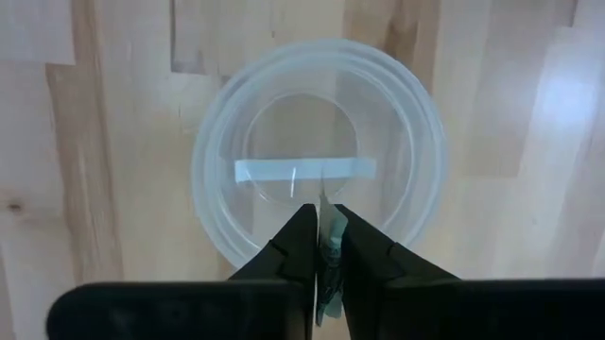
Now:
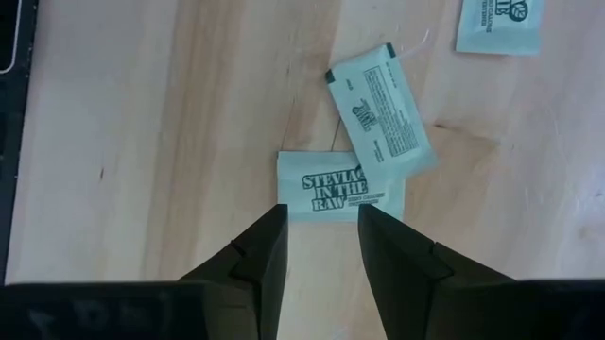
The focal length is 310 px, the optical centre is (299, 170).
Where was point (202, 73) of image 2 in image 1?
out of view
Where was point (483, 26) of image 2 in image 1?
out of view
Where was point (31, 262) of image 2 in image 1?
out of view
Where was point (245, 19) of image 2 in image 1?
out of view
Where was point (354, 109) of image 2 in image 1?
out of view
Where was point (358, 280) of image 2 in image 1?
out of view
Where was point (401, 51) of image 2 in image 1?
out of view
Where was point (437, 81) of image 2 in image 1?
out of view
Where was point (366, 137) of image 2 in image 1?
out of view
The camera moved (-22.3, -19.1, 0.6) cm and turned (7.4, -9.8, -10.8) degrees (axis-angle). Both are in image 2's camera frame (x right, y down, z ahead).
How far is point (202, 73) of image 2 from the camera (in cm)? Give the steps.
Match in image 1: out of view, so can't triangulate
Estimated depth ~ 14.9 cm
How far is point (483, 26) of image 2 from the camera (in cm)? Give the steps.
Match in image 1: out of view, so can't triangulate
Estimated depth ~ 14.2 cm
